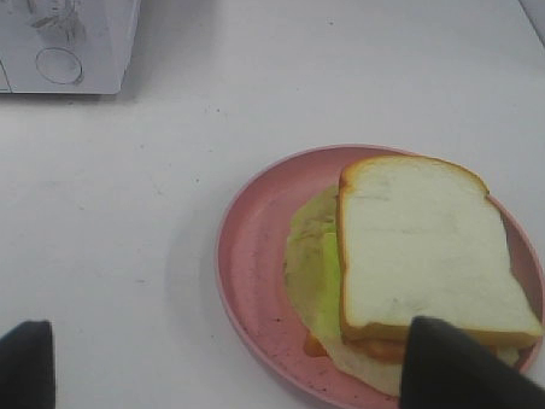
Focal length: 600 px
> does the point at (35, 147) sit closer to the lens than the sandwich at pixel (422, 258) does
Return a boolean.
False
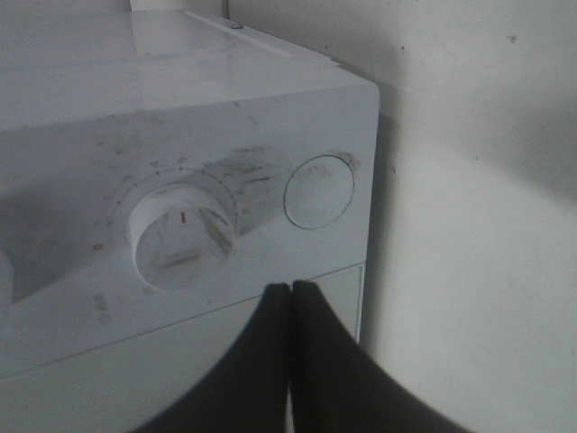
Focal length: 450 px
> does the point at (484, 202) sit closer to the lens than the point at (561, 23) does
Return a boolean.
False
